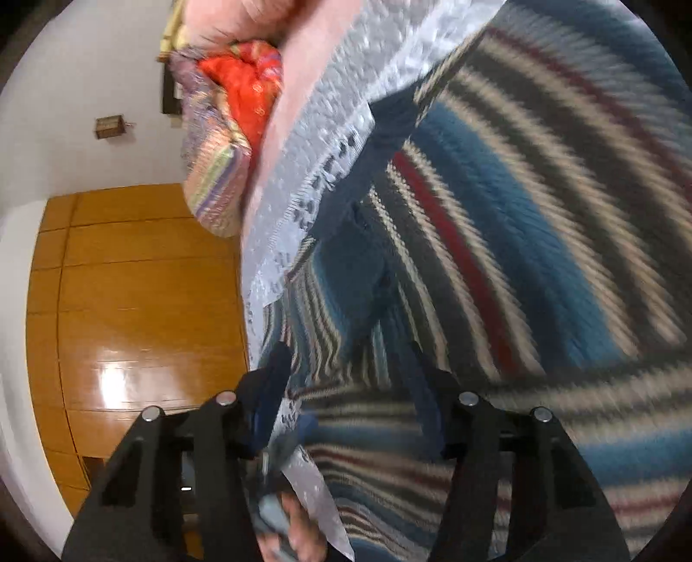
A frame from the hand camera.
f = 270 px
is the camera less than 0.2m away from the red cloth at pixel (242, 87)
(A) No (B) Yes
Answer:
A
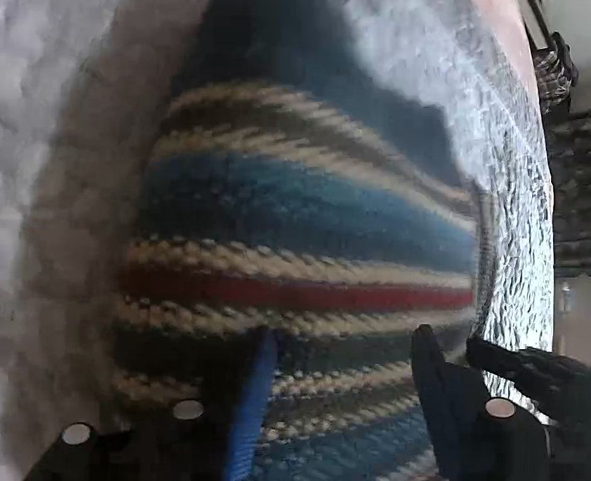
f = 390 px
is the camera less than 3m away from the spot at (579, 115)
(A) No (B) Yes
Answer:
B
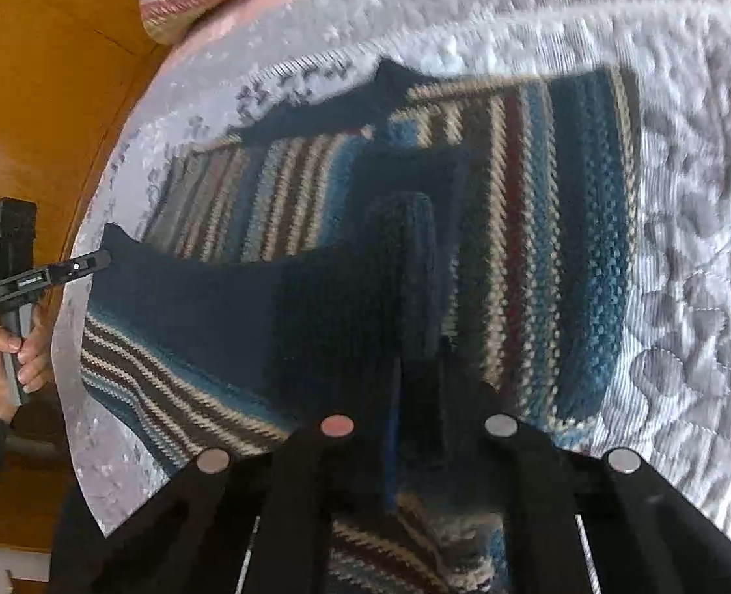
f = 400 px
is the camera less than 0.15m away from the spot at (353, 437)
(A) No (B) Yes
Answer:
B
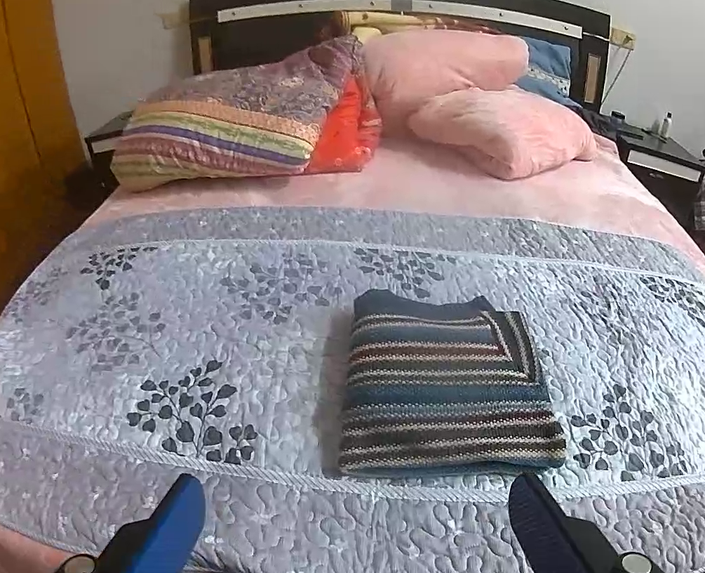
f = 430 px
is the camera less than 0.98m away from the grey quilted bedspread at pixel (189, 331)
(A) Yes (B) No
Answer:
A
